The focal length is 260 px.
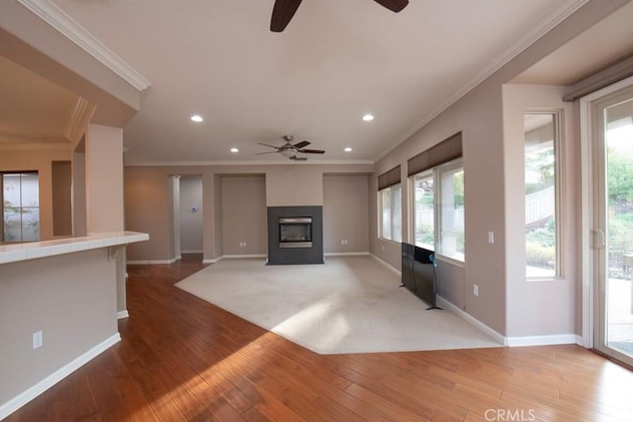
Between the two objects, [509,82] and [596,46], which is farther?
[509,82]

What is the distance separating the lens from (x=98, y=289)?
2558mm

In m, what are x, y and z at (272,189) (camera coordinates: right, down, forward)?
(-1.17, -0.57, 7.08)

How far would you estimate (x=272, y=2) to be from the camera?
175cm

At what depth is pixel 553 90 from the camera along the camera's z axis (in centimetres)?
252

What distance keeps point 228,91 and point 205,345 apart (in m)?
2.72

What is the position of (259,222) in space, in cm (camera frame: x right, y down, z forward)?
(-168, 33, 781)

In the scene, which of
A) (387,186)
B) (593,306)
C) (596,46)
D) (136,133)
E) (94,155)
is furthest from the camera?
(387,186)

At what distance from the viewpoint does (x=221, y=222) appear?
25.2 feet

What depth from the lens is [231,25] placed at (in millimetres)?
1948

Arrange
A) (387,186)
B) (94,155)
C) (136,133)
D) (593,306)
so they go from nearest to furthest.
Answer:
(593,306)
(94,155)
(136,133)
(387,186)

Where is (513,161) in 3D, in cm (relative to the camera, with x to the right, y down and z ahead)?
(186, -46, 249)

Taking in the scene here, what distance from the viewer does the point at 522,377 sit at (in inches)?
79.5

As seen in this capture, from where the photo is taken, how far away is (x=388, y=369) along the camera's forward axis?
2159 millimetres

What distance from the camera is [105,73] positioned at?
2.36 metres

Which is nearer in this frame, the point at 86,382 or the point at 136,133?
the point at 86,382

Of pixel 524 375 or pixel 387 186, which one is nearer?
pixel 524 375

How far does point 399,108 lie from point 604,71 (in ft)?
6.27

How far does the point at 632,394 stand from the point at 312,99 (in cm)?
374

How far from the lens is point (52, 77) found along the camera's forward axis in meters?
2.12

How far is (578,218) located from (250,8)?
131 inches

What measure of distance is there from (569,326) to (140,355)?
4064mm

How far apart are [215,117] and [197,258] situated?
17.4 ft
